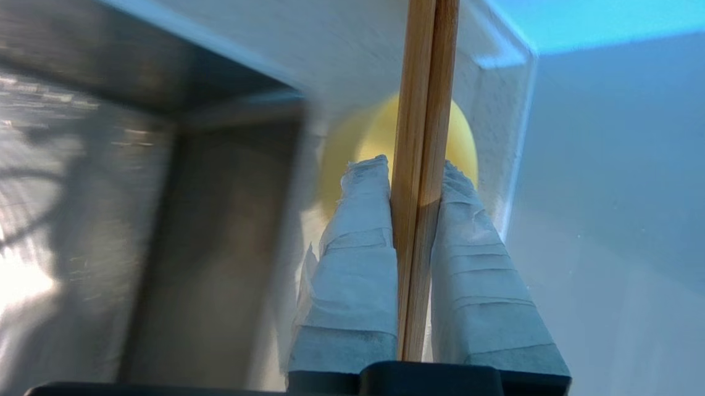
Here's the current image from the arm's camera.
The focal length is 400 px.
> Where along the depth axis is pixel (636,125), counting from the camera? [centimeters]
30.5 centimeters
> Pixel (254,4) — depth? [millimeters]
226 millimeters
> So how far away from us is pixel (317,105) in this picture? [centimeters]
25.8 centimeters
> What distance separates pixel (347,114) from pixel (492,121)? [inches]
6.0 inches
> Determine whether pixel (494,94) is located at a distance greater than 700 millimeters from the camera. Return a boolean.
False
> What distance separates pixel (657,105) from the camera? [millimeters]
302 millimeters
